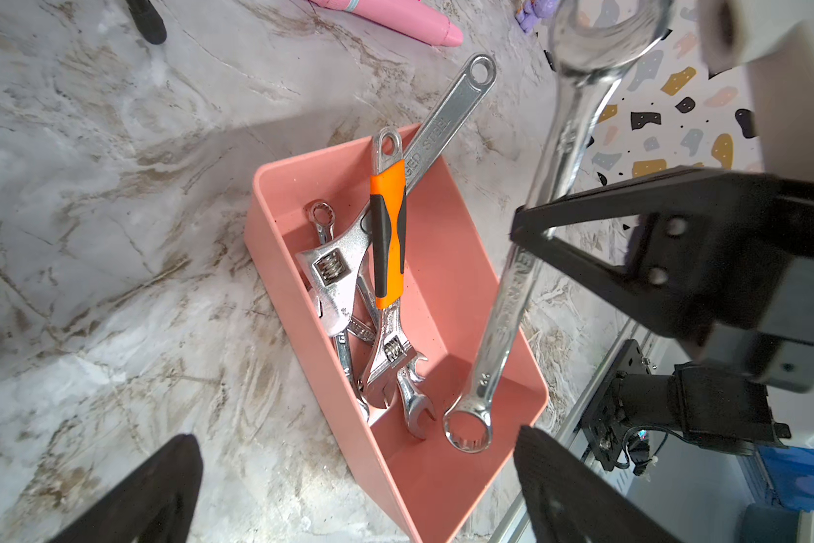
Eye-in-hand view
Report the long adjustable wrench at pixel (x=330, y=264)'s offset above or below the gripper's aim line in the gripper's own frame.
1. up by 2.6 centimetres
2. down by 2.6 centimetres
2
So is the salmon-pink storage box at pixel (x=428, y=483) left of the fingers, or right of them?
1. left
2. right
2
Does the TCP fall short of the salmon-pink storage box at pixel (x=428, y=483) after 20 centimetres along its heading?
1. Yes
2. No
2
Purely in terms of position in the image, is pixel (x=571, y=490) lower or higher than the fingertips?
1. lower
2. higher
1
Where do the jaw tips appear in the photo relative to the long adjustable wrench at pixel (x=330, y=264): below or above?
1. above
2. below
2
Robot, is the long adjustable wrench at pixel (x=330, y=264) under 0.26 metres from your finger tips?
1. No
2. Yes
2
